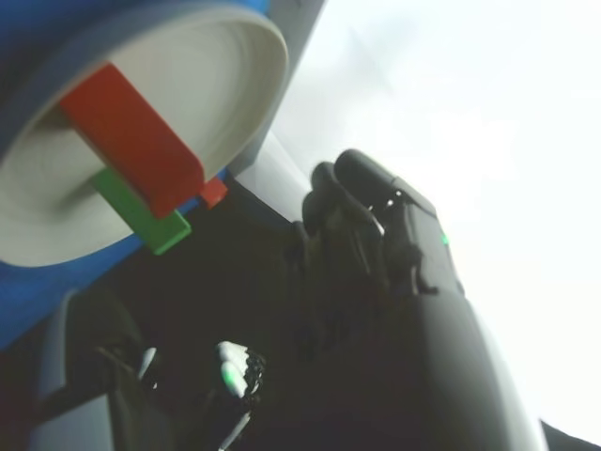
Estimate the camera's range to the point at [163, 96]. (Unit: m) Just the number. 0.182
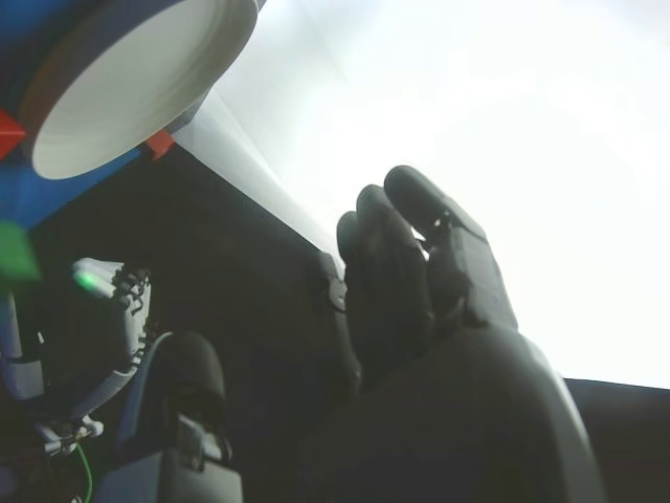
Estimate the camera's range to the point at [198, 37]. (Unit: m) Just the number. 0.284
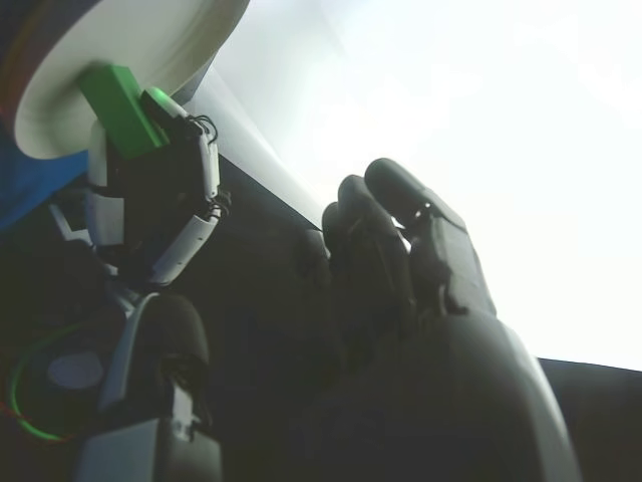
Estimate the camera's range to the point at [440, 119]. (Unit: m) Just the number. 0.406
